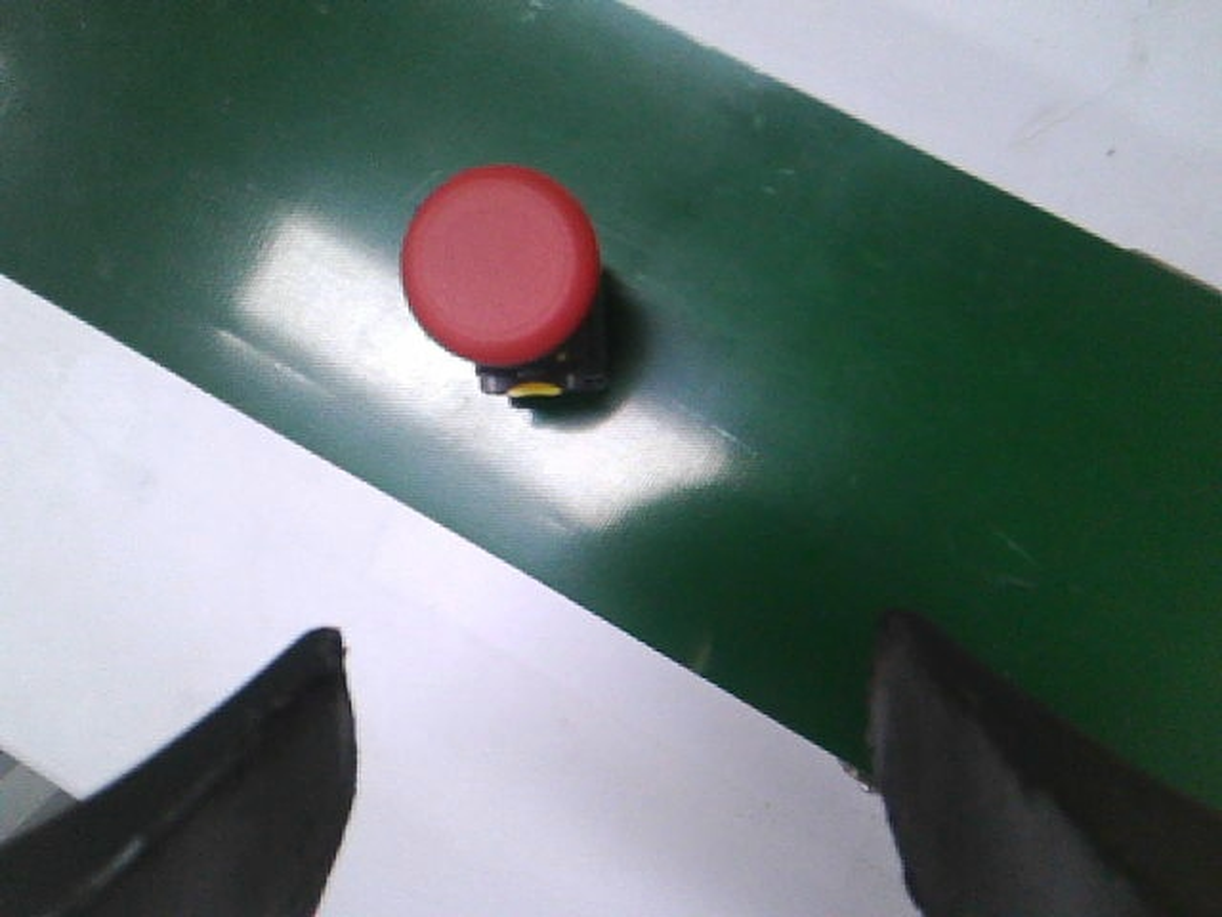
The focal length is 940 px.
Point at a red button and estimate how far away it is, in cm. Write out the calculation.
Pixel: (503, 268)
Opposite edges: (413, 220), (589, 308)
Span in pixels = √((589 − 413)² + (308 − 220)²) = 197 px
True span ≈ 3.8 cm
Distance from the camera = focal length × true span / span in pixels = 940 × 3.8 / 197 = 18.1 cm
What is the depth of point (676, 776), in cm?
30.9
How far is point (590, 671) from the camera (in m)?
0.314
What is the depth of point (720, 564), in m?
0.243
